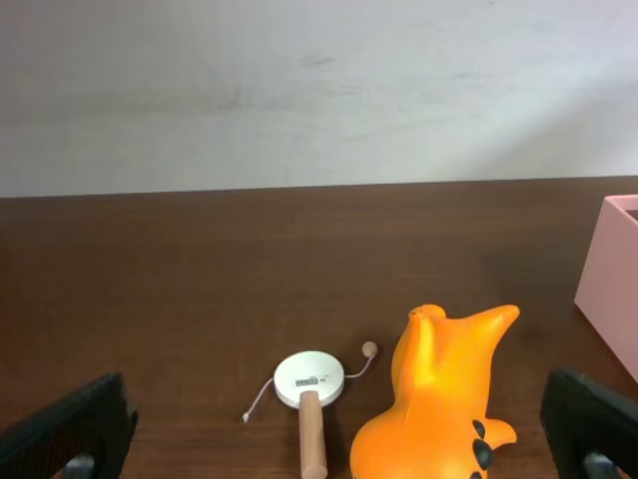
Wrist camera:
the spot at pixel (558,244) depth (from camera):
0.447 meters
sensor-to-spot at pixel (57,459) distance:
0.073 meters
camera range to the spot at pixel (180,358):
0.349 meters
Euclidean distance the spot at pixel (400,407) to the spot at pixel (180,358):
0.197 meters
the spot at pixel (374,427) distance from lens:
0.223 meters
lens-to-spot at pixel (400,407) distance:
0.226 meters
the spot at pixel (309,213) ↔ the spot at pixel (374,427) distance:
0.359 meters
